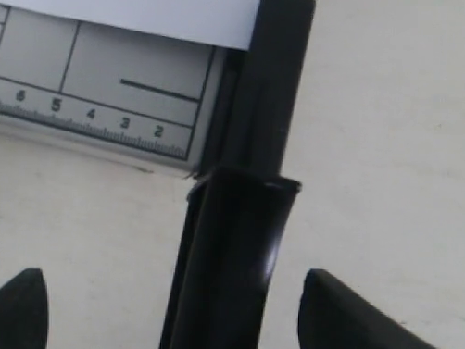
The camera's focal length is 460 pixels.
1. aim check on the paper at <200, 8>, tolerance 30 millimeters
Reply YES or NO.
NO.
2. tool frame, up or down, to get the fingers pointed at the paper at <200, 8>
Up.
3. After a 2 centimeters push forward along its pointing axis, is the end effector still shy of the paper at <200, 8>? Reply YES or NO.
YES.
